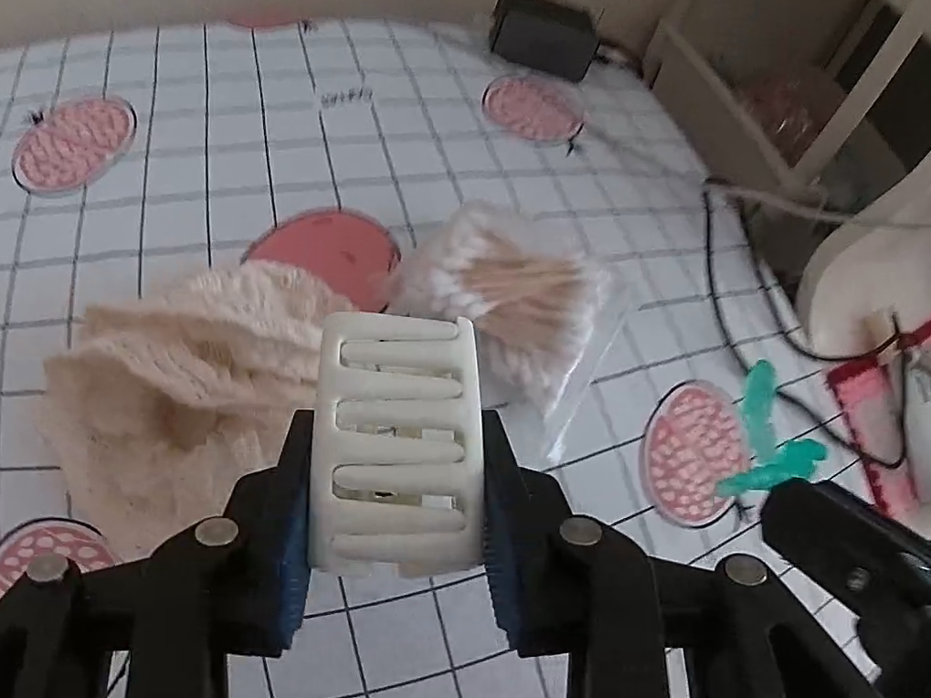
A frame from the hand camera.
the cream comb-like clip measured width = 3 cm.
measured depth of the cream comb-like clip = 10 cm.
